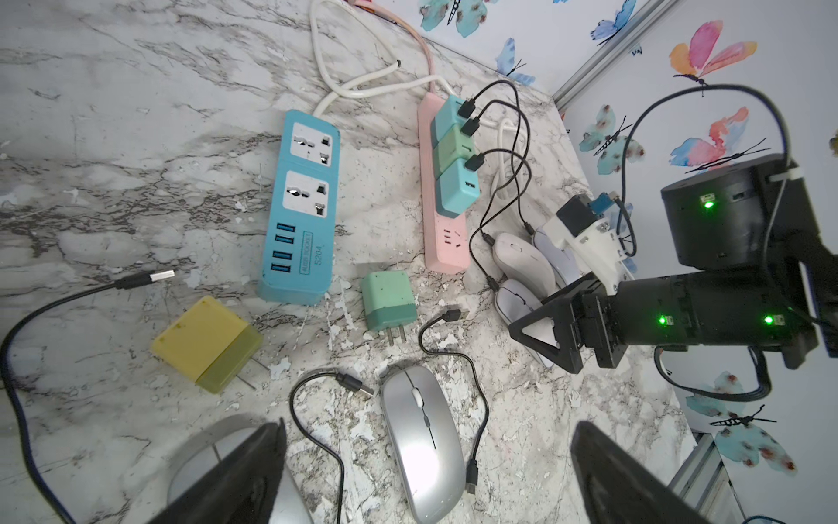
Operator: What is the length of the blue power strip @ (295,280) at its widest or tallest, whichever is longer? Report lengths in millimetres. Return JSON.
Robot: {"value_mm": 162}
Operator: What's the spatial distance between the white mouse @ (522,263) and the pink power strip @ (446,235)? Report lengths in millimetres. Return JSON.
Robot: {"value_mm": 118}
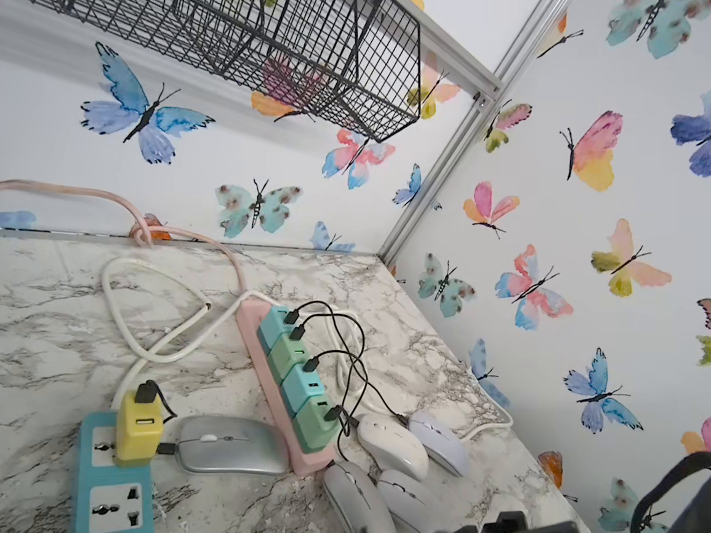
Operator: What is the length of the yellow adapter @ (140,415) at its widest or tallest, whichever is longer? Report lengths in millimetres. Return JSON.
Robot: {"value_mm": 64}
Operator: What's the spatial distance between the yellow adapter @ (140,415) and the pink power strip @ (308,464)? Report lengths in millimetres. Return JSON.
Robot: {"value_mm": 178}
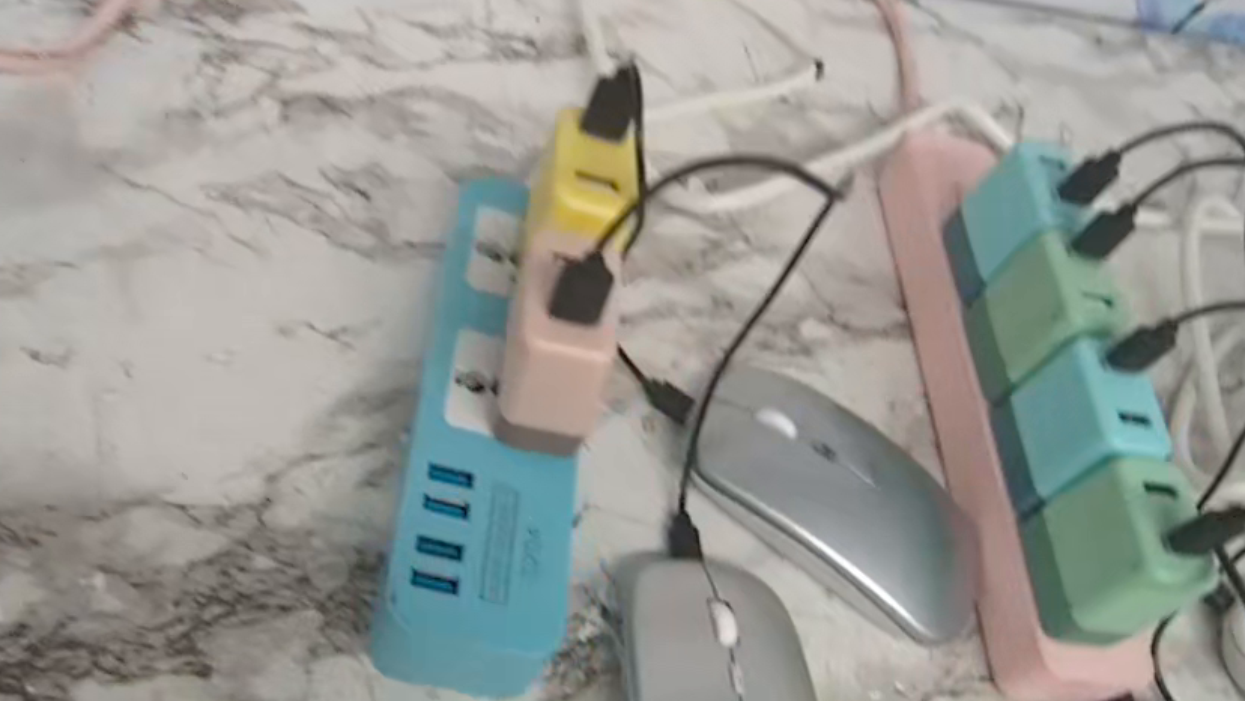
Operator: What is the length of the wireless mouse @ (826,489) at its widest or tallest, whichever is longer? Report lengths in millimetres. Return JSON.
Robot: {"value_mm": 108}
Operator: What's the spatial distance between the blue power strip @ (475,576) and the wireless mouse @ (826,489)? Report lengths in millimetres. Return JSON.
Robot: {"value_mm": 131}
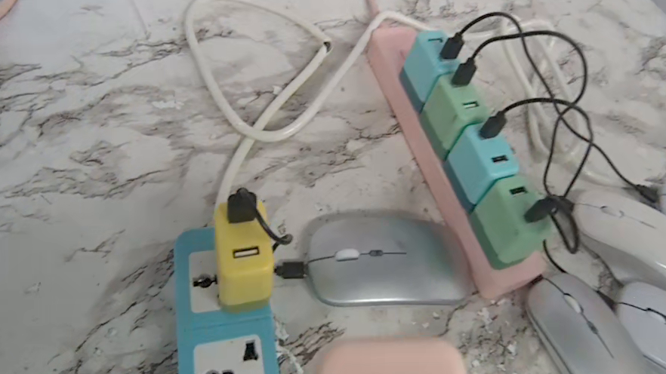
Operator: What's the spatial distance between the yellow adapter @ (242,240) and the pink power strip @ (393,39)? Report lengths in millimetres. Return JSON.
Robot: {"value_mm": 242}
